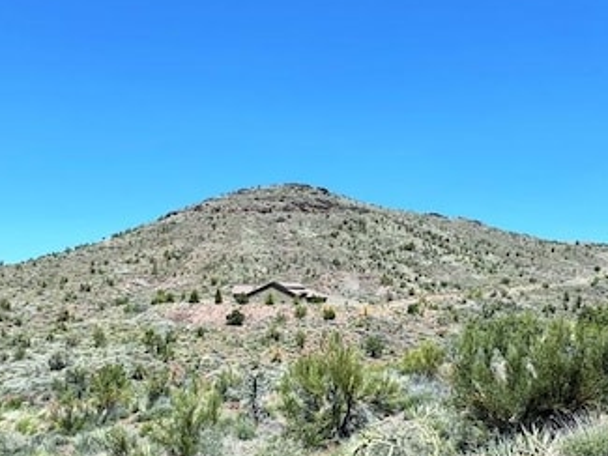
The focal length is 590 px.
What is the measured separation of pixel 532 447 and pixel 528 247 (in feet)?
198

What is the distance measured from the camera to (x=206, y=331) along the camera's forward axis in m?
24.1

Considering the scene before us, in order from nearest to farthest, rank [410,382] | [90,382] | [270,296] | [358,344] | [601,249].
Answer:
[410,382], [90,382], [358,344], [270,296], [601,249]

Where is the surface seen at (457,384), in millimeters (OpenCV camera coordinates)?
(2323, 2376, 8589)

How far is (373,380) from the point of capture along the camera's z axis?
1045 centimetres

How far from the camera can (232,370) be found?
55.7 ft

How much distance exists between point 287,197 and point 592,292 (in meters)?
37.5

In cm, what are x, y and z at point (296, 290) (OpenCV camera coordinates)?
(-40, 373, 3379)

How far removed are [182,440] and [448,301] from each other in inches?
1029

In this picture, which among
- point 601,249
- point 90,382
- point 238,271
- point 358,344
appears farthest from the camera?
point 601,249

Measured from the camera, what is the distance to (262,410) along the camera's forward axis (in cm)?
1219

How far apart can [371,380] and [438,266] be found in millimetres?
39714

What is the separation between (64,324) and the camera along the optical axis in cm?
2780

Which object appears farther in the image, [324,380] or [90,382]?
[90,382]

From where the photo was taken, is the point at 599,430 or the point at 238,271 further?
the point at 238,271

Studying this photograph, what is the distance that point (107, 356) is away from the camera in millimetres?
20069

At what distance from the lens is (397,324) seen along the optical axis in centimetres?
2504

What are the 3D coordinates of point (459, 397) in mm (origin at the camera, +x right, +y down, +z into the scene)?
(2320, 2539, 8449)

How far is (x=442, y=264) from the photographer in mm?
49573

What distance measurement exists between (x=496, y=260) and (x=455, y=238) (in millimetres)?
7972

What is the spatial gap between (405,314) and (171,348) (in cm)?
1182

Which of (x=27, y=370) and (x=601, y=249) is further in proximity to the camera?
(x=601, y=249)

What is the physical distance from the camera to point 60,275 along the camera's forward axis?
41296mm
